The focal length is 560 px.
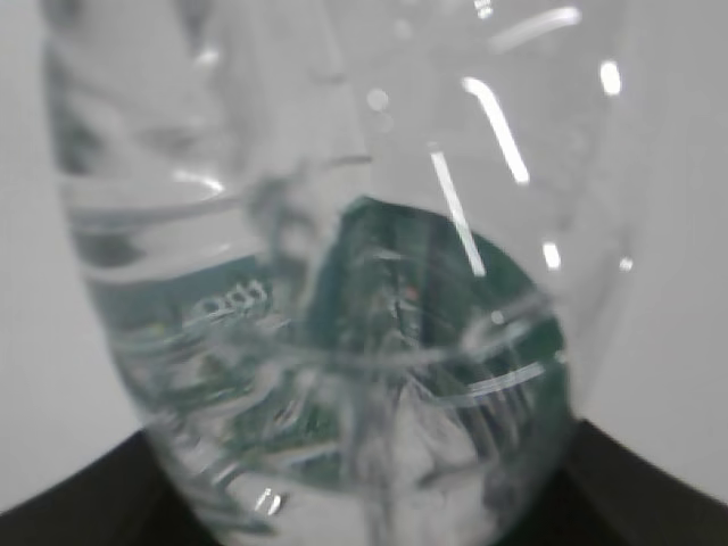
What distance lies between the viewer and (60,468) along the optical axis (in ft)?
0.953

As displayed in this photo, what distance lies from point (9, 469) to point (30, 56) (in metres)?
0.230

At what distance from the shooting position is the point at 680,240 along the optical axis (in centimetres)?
27.7

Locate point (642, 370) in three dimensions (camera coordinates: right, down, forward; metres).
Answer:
(0.140, 0.060, 0.287)

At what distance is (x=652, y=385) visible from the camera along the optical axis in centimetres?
28.4

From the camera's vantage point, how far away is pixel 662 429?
0.281m

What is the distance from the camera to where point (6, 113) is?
0.997 ft

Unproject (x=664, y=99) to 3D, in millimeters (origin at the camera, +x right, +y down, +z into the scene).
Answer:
(153, -79, 289)

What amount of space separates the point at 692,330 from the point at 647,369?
29 mm

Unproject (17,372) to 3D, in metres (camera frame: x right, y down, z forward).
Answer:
(-0.171, 0.059, 0.276)

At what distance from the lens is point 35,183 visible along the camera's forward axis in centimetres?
31.5

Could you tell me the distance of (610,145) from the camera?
0.306m

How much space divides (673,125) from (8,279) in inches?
13.50

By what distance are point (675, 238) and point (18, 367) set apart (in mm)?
331

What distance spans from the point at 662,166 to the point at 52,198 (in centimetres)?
33.4

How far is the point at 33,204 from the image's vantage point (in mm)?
311

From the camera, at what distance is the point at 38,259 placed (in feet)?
1.001

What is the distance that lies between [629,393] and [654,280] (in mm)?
60
